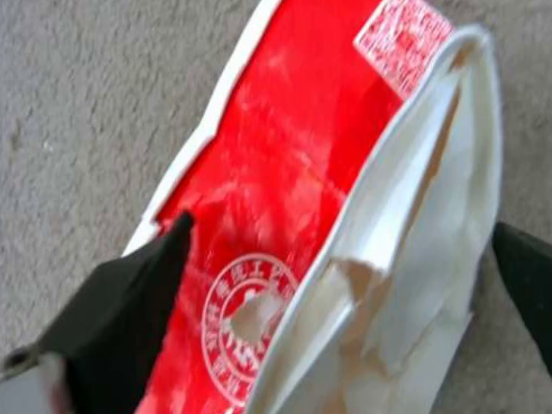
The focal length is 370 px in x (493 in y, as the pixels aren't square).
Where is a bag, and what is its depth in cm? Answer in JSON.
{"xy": [323, 95], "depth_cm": 12.6}
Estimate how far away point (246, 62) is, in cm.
13.0
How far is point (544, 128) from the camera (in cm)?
13.7
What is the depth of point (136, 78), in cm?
15.9
